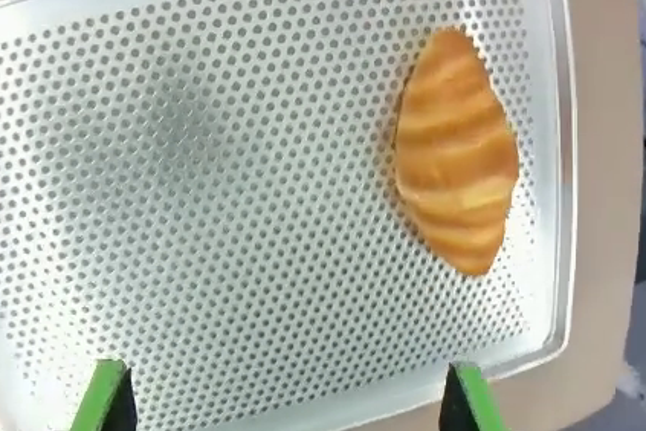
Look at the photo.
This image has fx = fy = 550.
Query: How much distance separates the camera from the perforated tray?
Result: approx. 29.9 cm
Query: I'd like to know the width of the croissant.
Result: approx. 7.1 cm
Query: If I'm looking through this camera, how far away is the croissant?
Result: approx. 27.9 cm
